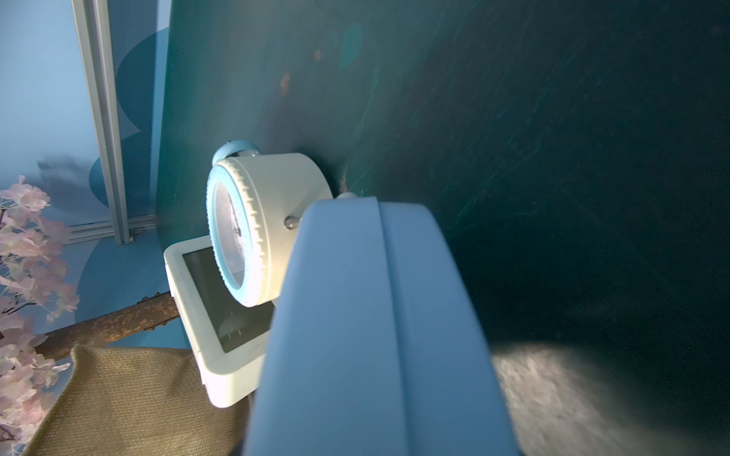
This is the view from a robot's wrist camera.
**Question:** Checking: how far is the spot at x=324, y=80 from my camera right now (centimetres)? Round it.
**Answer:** About 15 centimetres

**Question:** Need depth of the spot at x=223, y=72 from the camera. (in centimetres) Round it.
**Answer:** About 26 centimetres

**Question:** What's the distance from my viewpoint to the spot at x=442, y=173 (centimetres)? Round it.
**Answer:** About 11 centimetres

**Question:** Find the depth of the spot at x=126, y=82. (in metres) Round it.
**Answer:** About 0.43 metres

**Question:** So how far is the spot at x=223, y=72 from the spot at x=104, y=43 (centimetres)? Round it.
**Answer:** About 28 centimetres

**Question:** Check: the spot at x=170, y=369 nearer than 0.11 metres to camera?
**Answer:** Nope

